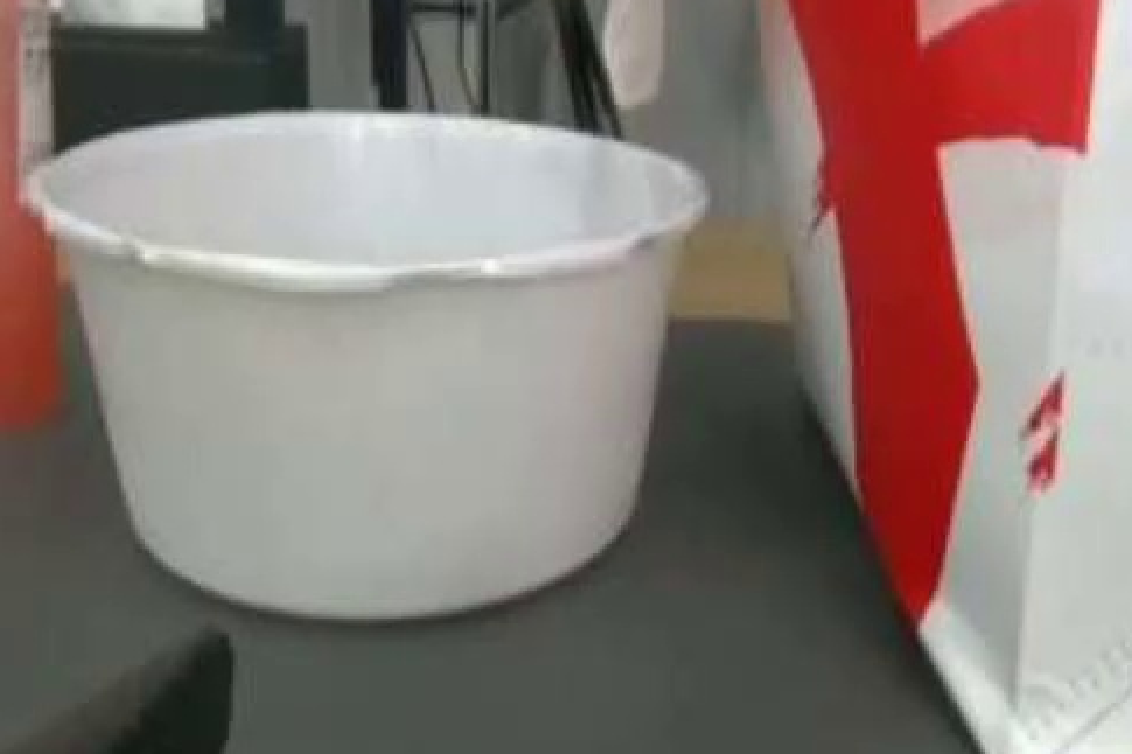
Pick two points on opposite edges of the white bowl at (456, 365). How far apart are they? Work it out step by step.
Physical size ≈ 17.9 cm
Edge pixels: (94, 365), (657, 365)
Apparent size = 657 − 94 = 563 px
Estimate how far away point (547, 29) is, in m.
3.13
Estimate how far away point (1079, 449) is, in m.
0.29
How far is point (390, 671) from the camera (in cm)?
33.9
